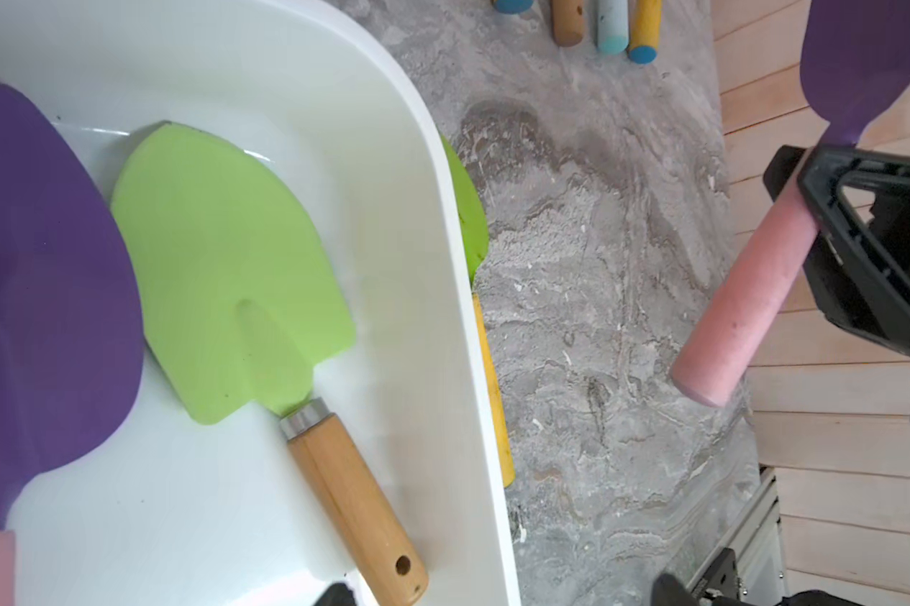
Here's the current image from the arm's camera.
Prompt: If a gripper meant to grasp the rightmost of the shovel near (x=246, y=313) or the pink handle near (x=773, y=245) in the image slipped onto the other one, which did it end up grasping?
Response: the shovel

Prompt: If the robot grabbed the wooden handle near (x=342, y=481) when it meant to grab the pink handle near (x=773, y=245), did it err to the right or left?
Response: left

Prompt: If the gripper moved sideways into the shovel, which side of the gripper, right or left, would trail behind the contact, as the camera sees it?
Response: right

